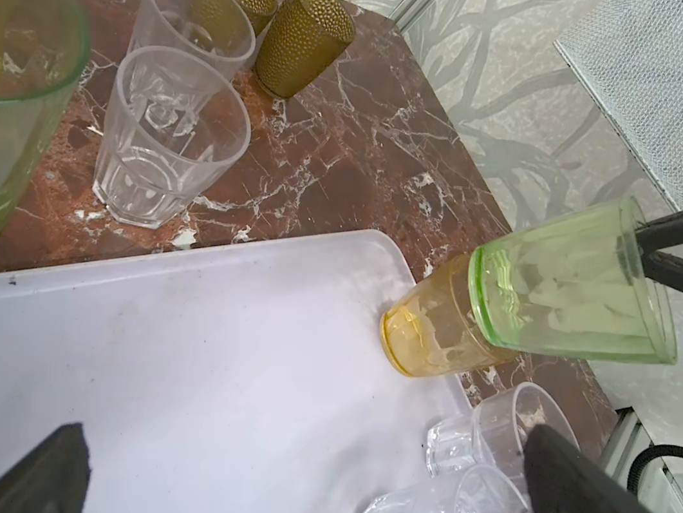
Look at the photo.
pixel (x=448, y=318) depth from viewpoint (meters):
0.34
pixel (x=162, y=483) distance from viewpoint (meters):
0.24
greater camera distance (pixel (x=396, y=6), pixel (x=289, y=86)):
pixel (x=396, y=6)
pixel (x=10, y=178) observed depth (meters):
0.17
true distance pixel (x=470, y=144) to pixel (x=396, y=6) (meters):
0.29
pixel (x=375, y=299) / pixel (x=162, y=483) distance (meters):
0.23
